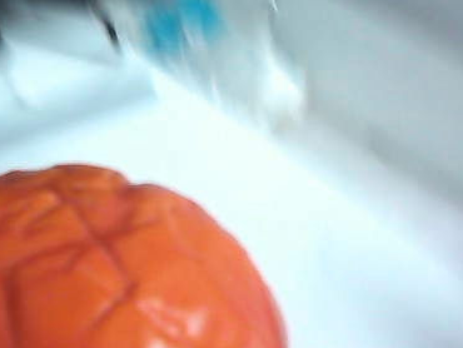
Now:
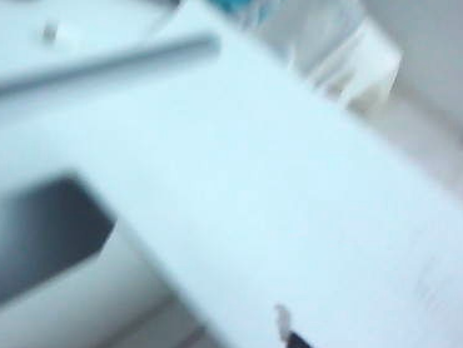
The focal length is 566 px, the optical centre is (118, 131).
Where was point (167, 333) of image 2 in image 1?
hidden
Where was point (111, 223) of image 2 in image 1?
hidden
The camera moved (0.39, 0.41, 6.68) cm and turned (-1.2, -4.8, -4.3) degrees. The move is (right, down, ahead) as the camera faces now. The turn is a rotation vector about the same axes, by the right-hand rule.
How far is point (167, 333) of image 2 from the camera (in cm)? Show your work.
Same point in image 1: hidden, so can't triangulate
Depth by eye ~ 22.6 cm
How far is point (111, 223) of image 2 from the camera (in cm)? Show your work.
Same point in image 1: hidden, so can't triangulate
Depth by eye ~ 25.6 cm
